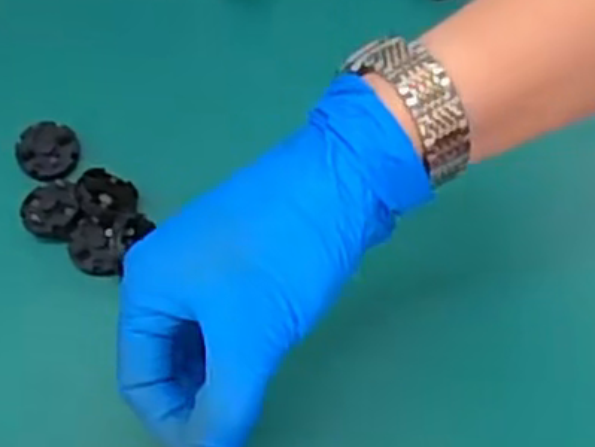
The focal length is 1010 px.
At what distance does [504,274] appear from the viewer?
522 mm

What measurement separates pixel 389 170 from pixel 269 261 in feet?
0.160

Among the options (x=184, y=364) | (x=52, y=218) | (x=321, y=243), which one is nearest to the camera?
(x=321, y=243)

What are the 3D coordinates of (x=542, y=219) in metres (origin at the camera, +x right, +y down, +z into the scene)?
(0.127, -0.001, 0.538)

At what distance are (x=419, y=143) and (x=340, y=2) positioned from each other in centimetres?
27.2

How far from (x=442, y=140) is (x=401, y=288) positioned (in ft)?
0.604

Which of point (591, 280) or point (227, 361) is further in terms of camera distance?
point (591, 280)

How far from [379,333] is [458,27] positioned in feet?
0.693

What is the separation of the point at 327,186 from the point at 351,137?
18mm

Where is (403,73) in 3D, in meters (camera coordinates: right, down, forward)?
(0.034, -0.048, 0.336)

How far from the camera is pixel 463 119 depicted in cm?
33.8

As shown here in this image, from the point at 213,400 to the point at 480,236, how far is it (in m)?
0.240

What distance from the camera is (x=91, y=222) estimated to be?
493 mm

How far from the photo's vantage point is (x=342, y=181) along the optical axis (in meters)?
0.328

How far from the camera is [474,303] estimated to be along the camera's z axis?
0.520m

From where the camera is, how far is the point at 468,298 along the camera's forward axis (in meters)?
0.520

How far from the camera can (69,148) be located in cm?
51.5

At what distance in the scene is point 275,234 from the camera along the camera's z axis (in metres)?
0.331

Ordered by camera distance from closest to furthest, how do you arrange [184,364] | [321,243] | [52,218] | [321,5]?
[321,243] < [184,364] < [52,218] < [321,5]

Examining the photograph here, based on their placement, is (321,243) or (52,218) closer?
(321,243)

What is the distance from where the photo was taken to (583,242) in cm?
53.7

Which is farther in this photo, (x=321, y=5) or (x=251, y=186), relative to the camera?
(x=321, y=5)

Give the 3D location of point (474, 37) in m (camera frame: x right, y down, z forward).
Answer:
(0.057, -0.060, 0.340)
